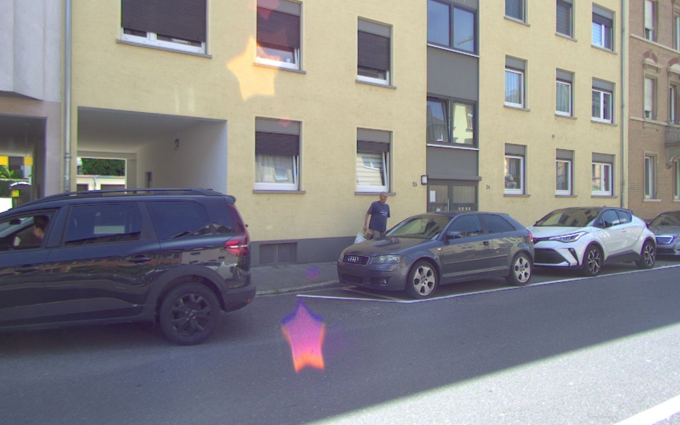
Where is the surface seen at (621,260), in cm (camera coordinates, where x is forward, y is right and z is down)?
(1317, 739, 120)

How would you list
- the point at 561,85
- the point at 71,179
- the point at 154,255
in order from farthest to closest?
the point at 561,85
the point at 71,179
the point at 154,255

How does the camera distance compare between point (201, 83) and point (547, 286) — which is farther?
point (201, 83)

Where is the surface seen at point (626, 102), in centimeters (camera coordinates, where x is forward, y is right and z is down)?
(2036, 1175, -440)

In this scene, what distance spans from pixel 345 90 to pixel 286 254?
13.9 feet

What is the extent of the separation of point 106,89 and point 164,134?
528 centimetres

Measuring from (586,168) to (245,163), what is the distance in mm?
14204

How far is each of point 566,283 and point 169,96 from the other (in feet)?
27.6

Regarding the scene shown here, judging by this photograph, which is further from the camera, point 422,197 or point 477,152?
point 477,152

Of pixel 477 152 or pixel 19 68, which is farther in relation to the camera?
pixel 477 152

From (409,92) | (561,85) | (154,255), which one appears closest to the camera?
(154,255)

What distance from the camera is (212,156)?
34.4 ft

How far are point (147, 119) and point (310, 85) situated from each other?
13.7ft

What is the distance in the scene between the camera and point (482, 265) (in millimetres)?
8798

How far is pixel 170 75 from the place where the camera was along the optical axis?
360 inches

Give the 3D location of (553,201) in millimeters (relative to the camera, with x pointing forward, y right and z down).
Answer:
(17492, 7576, -388)

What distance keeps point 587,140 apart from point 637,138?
3954 mm

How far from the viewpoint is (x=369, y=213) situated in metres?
11.5

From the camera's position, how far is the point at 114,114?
10.6 metres

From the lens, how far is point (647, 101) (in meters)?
21.8

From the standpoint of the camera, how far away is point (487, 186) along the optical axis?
15.3 meters

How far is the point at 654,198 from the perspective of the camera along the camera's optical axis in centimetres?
2212

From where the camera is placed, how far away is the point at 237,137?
10.1m
